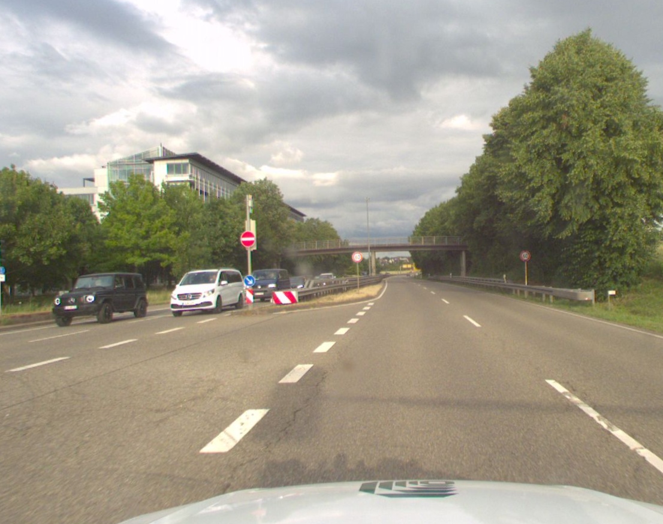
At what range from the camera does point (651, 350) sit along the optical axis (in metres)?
9.98

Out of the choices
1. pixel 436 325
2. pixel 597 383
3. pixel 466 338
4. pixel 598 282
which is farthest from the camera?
pixel 598 282

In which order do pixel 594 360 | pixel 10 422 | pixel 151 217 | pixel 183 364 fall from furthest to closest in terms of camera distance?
1. pixel 151 217
2. pixel 183 364
3. pixel 594 360
4. pixel 10 422

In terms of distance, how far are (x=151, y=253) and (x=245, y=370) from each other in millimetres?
53056

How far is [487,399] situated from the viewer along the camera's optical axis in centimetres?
658

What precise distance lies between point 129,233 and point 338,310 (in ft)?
139

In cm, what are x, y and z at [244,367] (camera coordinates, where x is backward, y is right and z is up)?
(-966, -135, -168)

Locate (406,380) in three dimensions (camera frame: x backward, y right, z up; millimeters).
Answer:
(-7906, 1059, -1600)

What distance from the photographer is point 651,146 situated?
955 inches

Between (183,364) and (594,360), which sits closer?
(594,360)

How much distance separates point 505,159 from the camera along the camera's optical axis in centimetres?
3088

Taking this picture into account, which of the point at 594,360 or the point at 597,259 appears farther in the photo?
the point at 597,259

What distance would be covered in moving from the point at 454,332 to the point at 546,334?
2115 mm

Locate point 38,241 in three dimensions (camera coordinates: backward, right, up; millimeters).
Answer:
(-40903, -18962, 1341)

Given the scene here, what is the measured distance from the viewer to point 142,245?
58187 mm

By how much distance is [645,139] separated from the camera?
884 inches

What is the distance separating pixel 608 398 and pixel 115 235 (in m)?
57.1

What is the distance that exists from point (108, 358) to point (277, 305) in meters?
14.1

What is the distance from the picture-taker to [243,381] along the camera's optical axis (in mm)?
8394

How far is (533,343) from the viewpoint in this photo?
11349 mm

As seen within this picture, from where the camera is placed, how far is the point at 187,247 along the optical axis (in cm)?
5775

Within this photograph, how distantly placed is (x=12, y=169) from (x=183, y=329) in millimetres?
41587

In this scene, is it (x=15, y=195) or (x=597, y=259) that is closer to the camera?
(x=597, y=259)
